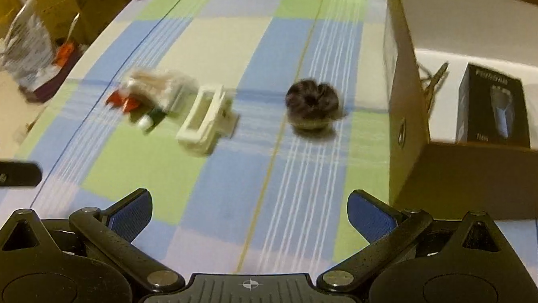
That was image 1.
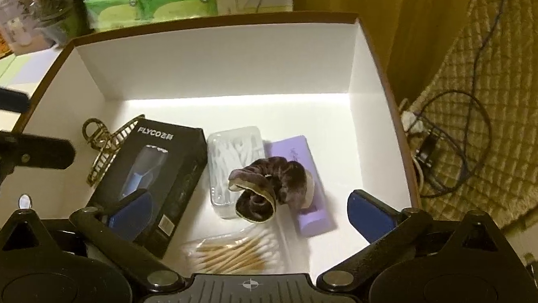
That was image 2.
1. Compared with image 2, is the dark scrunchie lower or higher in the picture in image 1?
higher
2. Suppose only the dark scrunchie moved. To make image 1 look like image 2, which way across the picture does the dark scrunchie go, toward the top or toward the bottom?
toward the bottom
